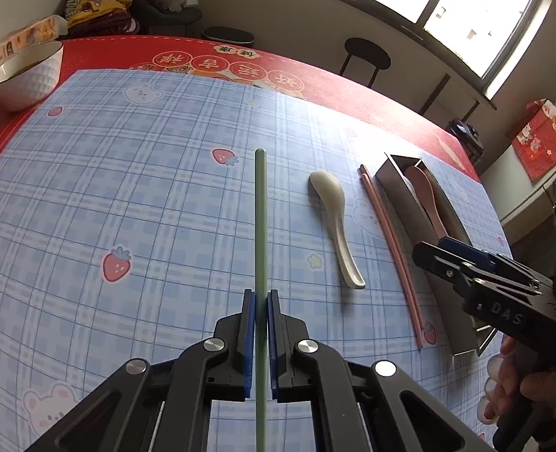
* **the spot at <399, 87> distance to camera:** 117.7 cm
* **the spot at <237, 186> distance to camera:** 24.9 cm
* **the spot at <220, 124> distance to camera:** 29.2 cm
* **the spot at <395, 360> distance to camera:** 20.3 cm
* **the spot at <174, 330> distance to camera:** 16.2 cm
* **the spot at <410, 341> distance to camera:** 21.9 cm
